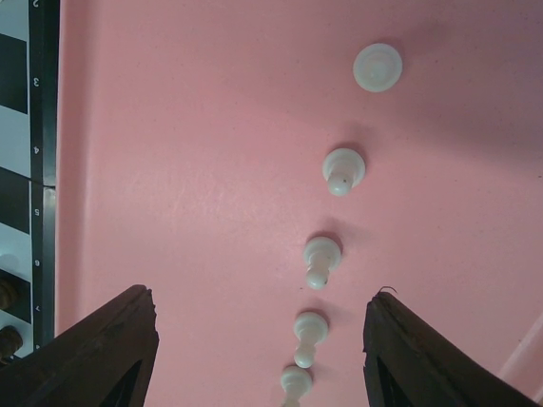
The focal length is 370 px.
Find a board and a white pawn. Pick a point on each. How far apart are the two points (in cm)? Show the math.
Board: at (6, 41), depth ≈ 15.4 cm
White pawn: at (310, 325), depth ≈ 16.8 cm
Offset across the image ≈ 17.9 cm
Depth offset = 16.8 − 15.4 = 1.4 cm
Distance = √(offset across the image² + depth offset²) = √(17.9² + 1.4²) = 18.0 cm
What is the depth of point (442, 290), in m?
0.149
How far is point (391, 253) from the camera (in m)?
0.151
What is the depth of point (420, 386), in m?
0.061
